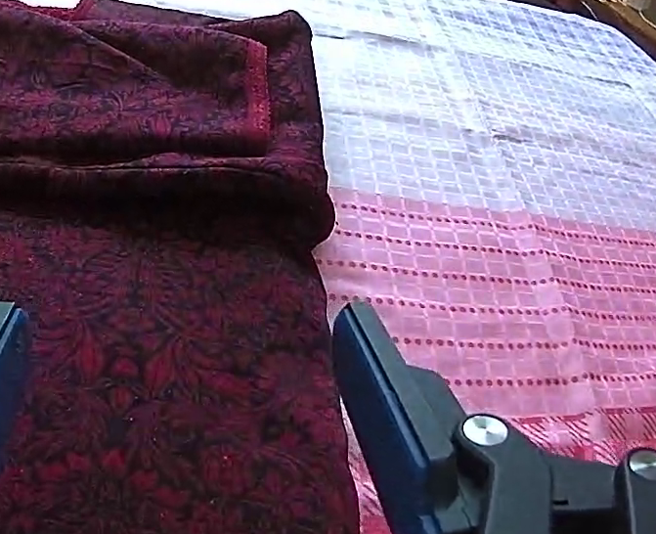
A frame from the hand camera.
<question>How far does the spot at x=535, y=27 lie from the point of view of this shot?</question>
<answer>0.569 metres</answer>
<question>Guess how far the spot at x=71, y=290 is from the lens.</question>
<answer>0.219 metres</answer>
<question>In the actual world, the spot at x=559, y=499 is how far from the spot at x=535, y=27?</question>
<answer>0.589 metres</answer>
